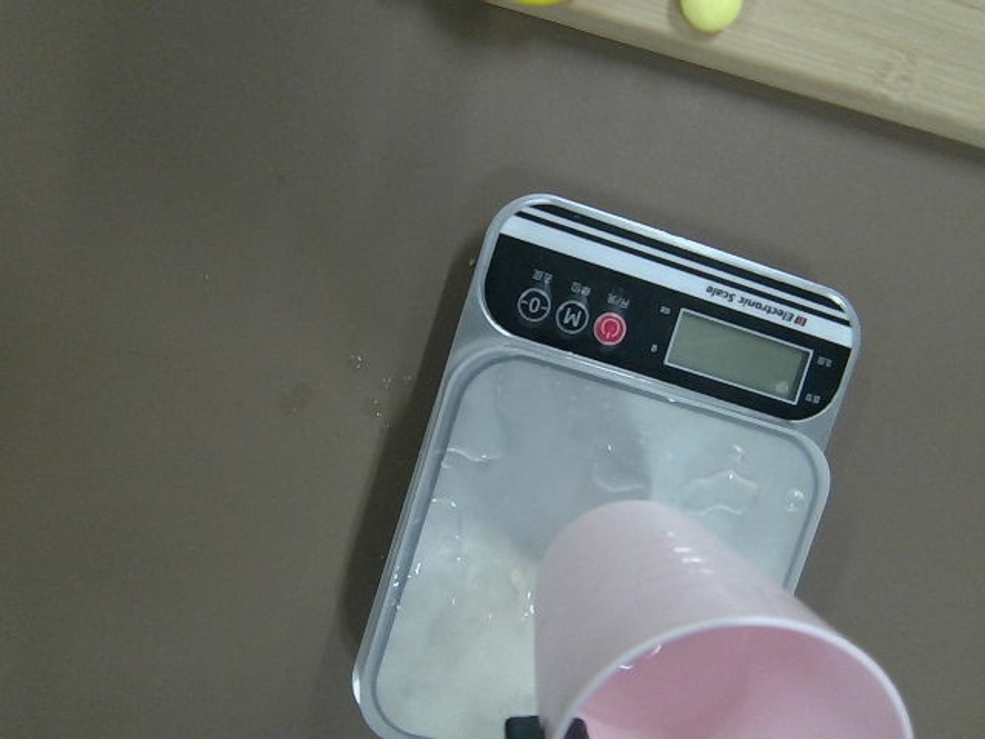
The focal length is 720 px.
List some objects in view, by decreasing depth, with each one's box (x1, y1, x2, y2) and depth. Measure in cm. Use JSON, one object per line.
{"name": "wooden cutting board", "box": [489, 0, 985, 148], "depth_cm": 26.4}
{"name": "electronic kitchen scale", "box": [354, 196, 859, 739], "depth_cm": 25.9}

